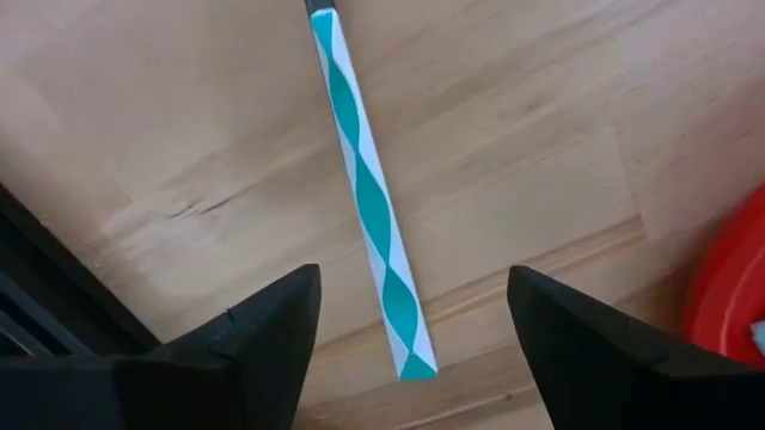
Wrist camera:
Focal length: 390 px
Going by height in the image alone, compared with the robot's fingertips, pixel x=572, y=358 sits lower.
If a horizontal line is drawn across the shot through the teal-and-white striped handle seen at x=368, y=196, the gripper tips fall below it.
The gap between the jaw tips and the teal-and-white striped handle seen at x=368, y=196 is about 3 centimeters.
